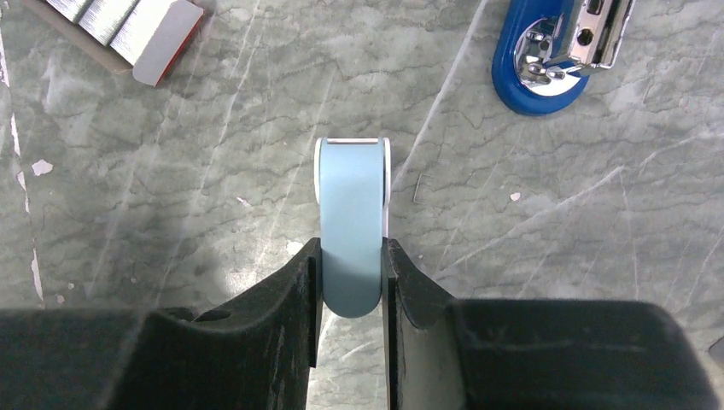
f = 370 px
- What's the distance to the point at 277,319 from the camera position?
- From the viewpoint of this photo, the point at 277,319 is 7.3 cm away.
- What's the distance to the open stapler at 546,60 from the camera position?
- From the viewpoint of this photo, the open stapler at 546,60 is 13.6 cm away.
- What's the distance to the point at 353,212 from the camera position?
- From the viewpoint of this photo, the point at 353,212 is 12.8 cm away.
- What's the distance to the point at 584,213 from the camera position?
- From the viewpoint of this photo, the point at 584,213 is 16.1 cm away.
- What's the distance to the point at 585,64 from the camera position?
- From the viewpoint of this photo, the point at 585,64 is 11.8 cm away.
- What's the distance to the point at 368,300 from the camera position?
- From the viewpoint of this photo, the point at 368,300 is 13.1 cm away.
